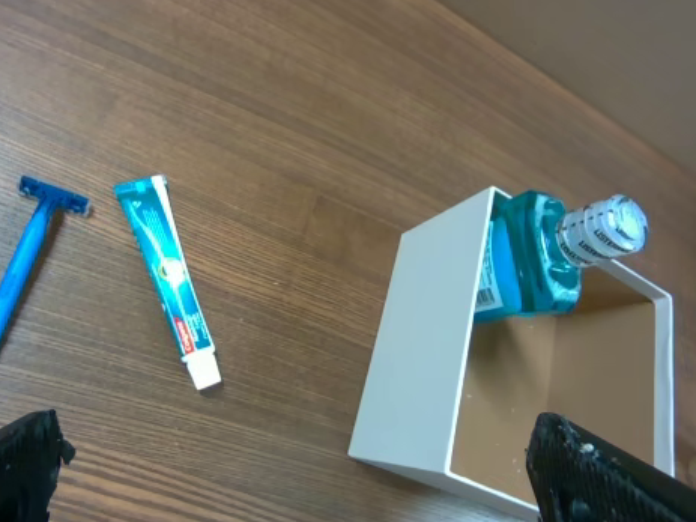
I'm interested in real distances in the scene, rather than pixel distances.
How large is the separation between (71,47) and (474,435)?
0.42 m

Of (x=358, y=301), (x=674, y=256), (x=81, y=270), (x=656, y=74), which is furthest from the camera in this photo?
(x=674, y=256)

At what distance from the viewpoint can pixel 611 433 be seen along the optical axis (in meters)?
0.39

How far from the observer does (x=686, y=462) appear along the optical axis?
20.36 inches

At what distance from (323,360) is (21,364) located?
0.19 m

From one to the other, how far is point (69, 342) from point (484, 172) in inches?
15.44

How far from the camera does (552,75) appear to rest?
1.938 feet

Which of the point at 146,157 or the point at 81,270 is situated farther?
the point at 146,157

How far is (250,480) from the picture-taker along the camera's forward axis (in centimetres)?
30.4

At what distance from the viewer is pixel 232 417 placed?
1.014 feet

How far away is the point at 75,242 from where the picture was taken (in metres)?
0.29

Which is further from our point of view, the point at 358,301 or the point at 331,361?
the point at 358,301

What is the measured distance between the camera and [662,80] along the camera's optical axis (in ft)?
1.87

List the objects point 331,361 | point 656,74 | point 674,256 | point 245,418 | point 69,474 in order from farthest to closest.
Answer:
point 674,256
point 656,74
point 331,361
point 245,418
point 69,474

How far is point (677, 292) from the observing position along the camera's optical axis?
59.4 cm

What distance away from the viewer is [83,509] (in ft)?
0.84

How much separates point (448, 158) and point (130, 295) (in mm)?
314

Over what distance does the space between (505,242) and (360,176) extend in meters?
0.14

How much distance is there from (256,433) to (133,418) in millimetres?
79

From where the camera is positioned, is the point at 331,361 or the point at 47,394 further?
the point at 331,361

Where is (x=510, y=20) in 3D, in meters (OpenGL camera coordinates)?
(0.170, 0.255, -0.536)

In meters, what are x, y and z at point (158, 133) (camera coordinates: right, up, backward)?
(-0.135, 0.091, -0.336)

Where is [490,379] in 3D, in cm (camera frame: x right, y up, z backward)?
(11.8, -10.0, -42.2)
